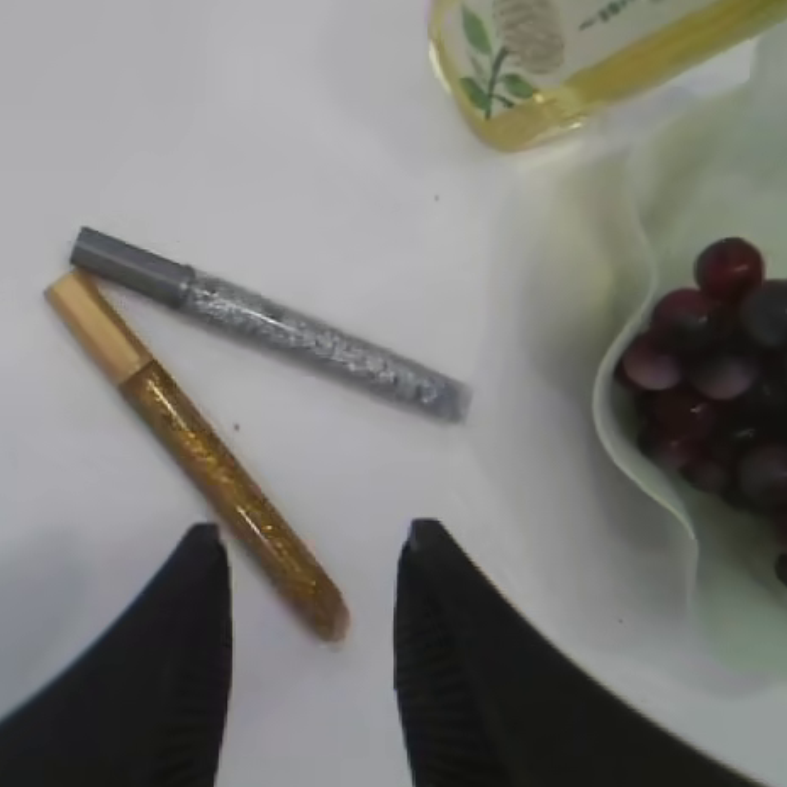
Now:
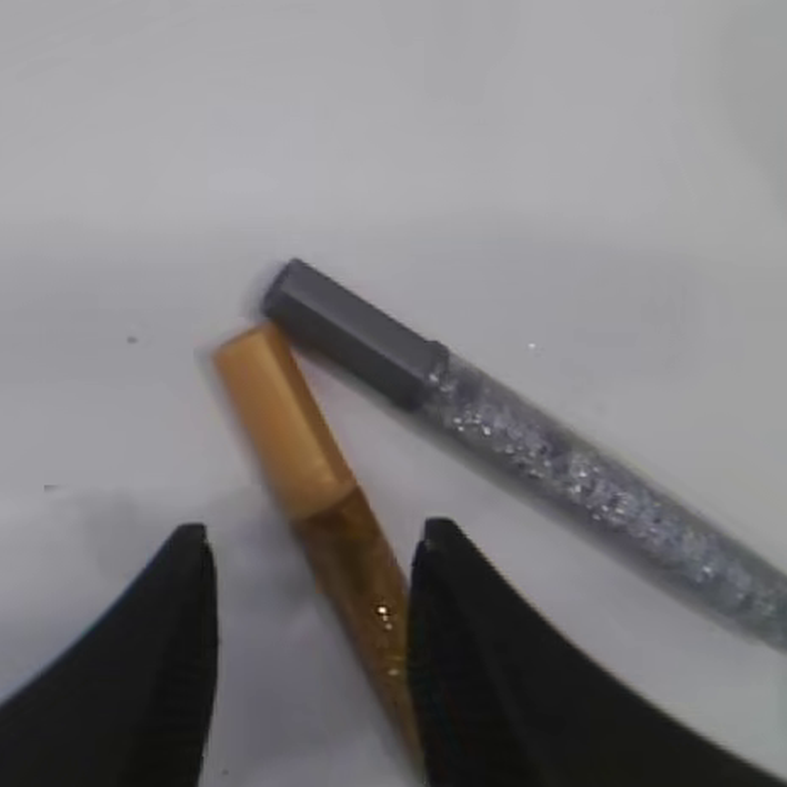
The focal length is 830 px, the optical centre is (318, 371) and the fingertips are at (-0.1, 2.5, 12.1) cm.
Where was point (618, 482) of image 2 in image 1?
[317, 330]
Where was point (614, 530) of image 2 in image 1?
[322, 360]
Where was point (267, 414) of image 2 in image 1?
[85, 322]
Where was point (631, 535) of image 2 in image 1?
[334, 361]
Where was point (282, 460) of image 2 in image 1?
[102, 349]
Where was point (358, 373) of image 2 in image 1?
[138, 290]
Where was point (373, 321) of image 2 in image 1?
[141, 257]
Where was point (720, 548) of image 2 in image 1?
[392, 361]
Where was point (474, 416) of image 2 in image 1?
[217, 304]
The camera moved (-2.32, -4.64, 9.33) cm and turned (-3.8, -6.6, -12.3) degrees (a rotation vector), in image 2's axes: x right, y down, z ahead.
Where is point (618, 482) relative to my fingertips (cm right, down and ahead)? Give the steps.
Match in image 1: (317, 330)
Lens distortion: small
Corrected for the turn = (317, 330) rotated by (3.8, 6.6, 12.3) degrees = (427, 285)
Shift in y = 285 − 482 = -197 px
Pixels from centre = 285 − 371 = -86 px
Depth = (focal length × move down − pixels from centre × move ahead) / shift = (830 × (-4.64) − (-86) × 9.33) / (-197) = (-3851.2 − (-802.38)) / (-197) = -3048.82 / (-197) = 15.5 cm
Right of the camera = (x − centre x) × depth / focal length = (618 − 318) × 15.5 / 830 = 5.6 cm
Down from the camera = (y − centre y) × depth / focal length = (482 − 371) × 15.5 / 830 = 2.1 cm
Offset = (right, down, depth) − fingertips = (5.6, 2.1, 15.5) − (-0.1, 2.5, 12.1) = (5.7, -0.4, 3.4) cm
Between the fingers? no
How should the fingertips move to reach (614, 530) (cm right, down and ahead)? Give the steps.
Match in image 1: (322, 360)
Lens distortion: small
Corrected for the turn = (322, 360) rotated by (3.8, 6.6, 12.3) degrees = (426, 316)
Shift in y = 316 − 530 = -214 px
Pixels from centre = 316 − 371 = -55 px
Depth = (focal length × move down − pixels from centre × move ahead) / shift = (830 × (-4.64) − (-55) × 9.33) / (-214) = (-3851.2 − (-513.15)) / (-214) = -3338.05 / (-214) = 15.6 cm
Right of the camera = (x − centre x) × depth / focal length = (614 − 318) × 15.6 / 830 = 5.6 cm
Down from the camera = (y − centre y) × depth / focal length = (530 − 371) × 15.6 / 830 = 3.0 cm
Offset = (right, down, depth) − fingertips = (5.6, 3.0, 15.6) − (-0.1, 2.5, 12.1) = (5.7, 0.5, 3.5) cm
Between the fingers? no
